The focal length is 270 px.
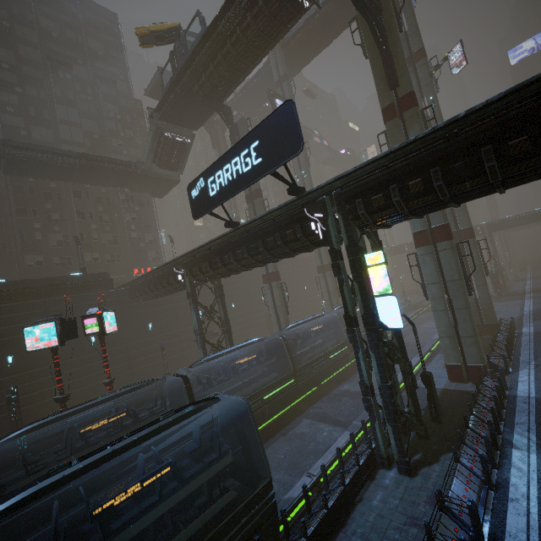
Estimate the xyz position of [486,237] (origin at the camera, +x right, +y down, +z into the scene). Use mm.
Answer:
(42617, -6588, 53375)

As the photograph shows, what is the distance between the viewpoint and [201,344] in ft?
68.1

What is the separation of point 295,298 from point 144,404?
2963cm

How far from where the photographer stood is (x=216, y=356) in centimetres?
1742

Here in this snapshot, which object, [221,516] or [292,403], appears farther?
[292,403]

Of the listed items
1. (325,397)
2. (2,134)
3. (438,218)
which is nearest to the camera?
(438,218)

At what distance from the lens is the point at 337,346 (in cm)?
2517

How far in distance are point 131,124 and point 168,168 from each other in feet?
67.7

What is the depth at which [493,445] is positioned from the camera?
11211mm

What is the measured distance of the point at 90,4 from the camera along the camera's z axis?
148 feet

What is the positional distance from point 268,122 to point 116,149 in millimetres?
41336

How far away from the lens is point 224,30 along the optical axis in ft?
70.6

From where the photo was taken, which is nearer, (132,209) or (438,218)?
(438,218)

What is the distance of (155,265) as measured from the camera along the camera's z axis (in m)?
44.2

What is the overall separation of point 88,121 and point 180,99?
24.1m

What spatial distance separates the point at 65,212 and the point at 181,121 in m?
21.0

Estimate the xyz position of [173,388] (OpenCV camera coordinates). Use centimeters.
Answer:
(-558, 680, 1560)

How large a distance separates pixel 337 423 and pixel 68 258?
3847cm

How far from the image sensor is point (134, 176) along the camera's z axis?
1363 inches

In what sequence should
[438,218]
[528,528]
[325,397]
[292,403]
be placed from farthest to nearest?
[325,397] → [292,403] → [438,218] → [528,528]

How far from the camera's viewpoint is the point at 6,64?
34406 millimetres

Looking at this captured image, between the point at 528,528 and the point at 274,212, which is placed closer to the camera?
the point at 528,528

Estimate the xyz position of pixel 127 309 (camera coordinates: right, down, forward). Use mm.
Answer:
(-15667, 4298, 29578)
